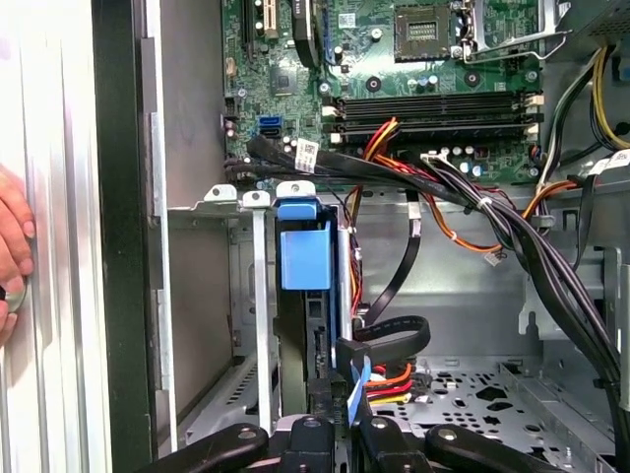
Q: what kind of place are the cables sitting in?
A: they're inside an open metal computer case.
Q: How far does the camera sit from the point at (303, 258), in centimetres?
A: 17.3
Q: Depth of point (221, 448) from the viewer, in centimetres?
A: 9.6
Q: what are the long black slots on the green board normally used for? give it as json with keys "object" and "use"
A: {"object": "memory slots", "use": "holding ram modules"}
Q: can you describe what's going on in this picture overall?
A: it's a view down into an opened desktop computer, with a green circuit board at the top and bundles of dark and colored cables running across a metal case. a black gripper reaches in from the bottom, near a blue plastic part. someone's fingers are visible at the left edge on a pale ridged surface.
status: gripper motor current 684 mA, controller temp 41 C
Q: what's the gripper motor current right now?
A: the gripper motor current is 684 mA.
Q: how far is point (307, 278) from the point at (303, 258) in real life
[centimetres]
A: 0.9
